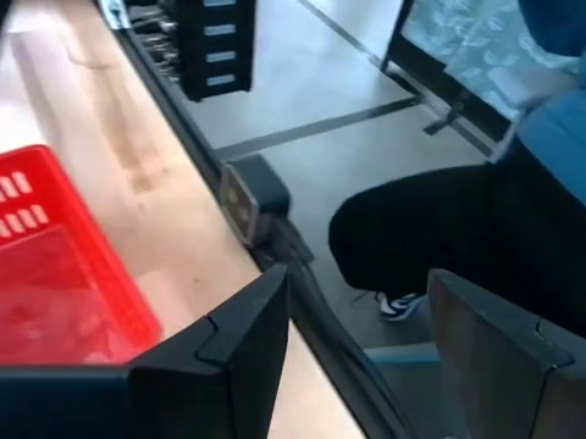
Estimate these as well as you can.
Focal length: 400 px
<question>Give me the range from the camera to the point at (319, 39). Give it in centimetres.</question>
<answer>237.6 cm</answer>
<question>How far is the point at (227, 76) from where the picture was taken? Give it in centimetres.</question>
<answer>69.0 cm</answer>
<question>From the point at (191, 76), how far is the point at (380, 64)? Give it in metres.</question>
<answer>1.885 m</answer>
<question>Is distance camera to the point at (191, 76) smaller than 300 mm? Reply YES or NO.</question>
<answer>NO</answer>
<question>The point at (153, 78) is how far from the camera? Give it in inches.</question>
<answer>16.1 in</answer>
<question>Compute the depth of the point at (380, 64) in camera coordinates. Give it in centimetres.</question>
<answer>228.2 cm</answer>
